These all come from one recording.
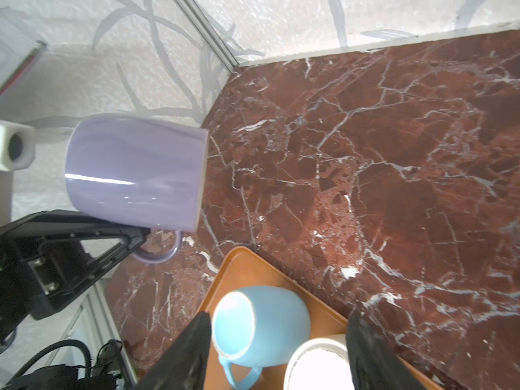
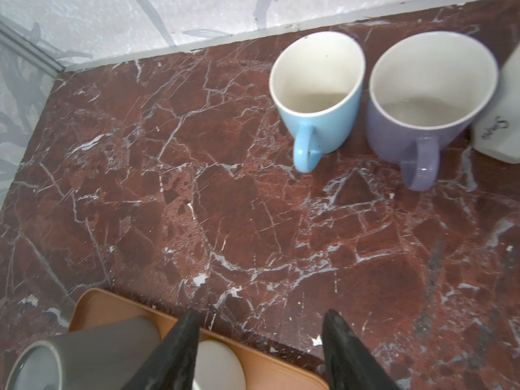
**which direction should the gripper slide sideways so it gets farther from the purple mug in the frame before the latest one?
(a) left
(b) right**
b

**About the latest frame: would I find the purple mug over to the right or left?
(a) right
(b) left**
a

